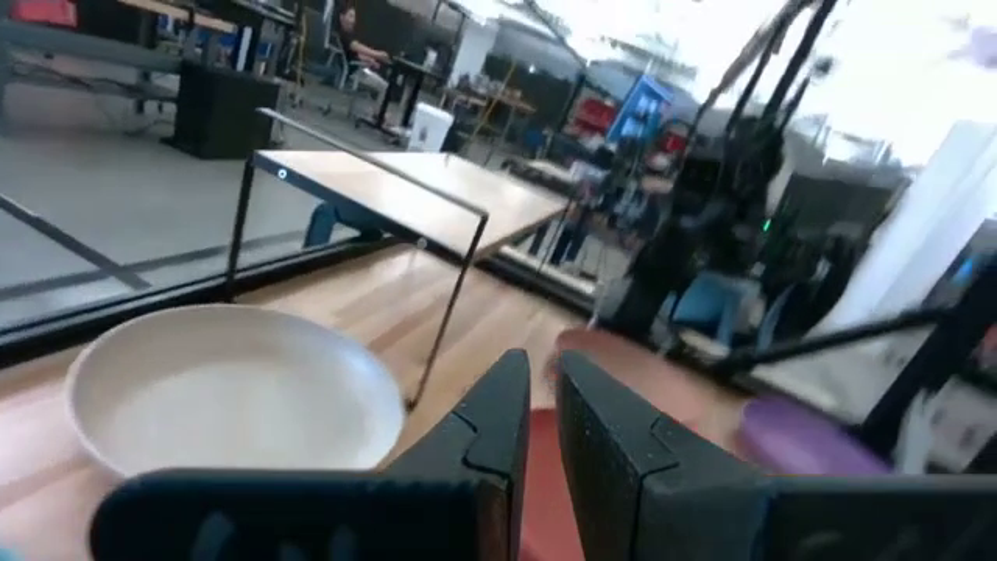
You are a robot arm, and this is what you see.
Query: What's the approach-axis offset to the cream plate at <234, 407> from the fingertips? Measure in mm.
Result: That'd be 201 millimetres.
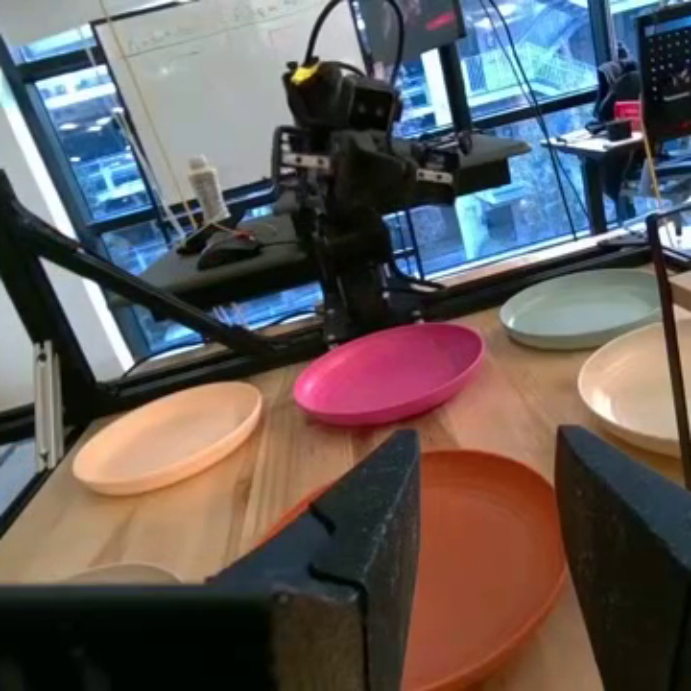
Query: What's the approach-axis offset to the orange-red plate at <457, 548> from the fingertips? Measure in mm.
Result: That'd be 228 millimetres.
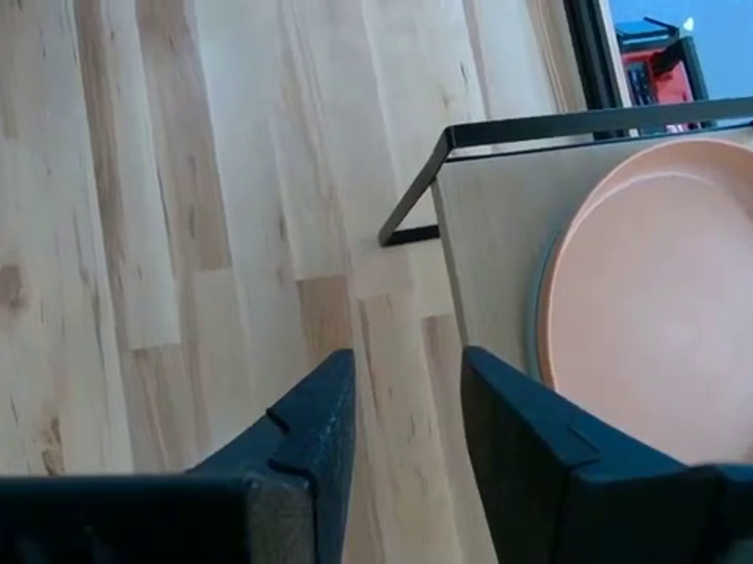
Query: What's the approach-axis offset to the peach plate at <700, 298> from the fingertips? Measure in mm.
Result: That'd be 150 millimetres.
